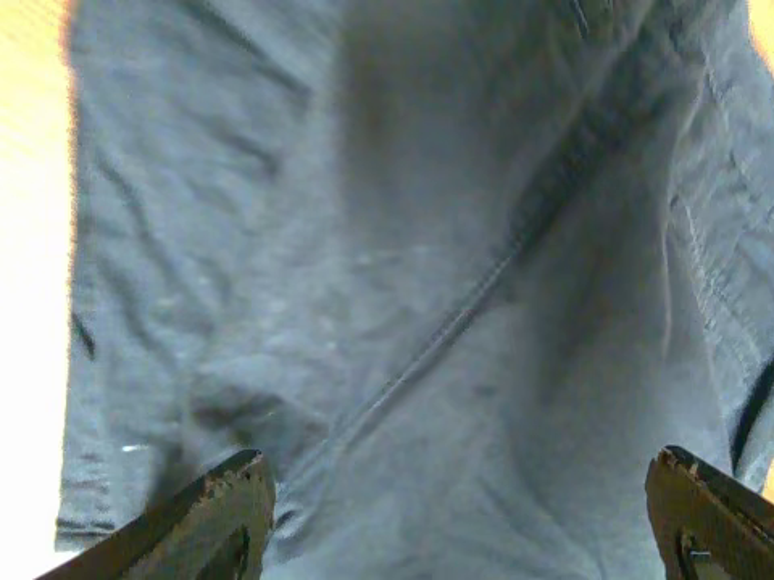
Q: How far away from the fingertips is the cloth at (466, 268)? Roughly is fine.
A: 12 centimetres
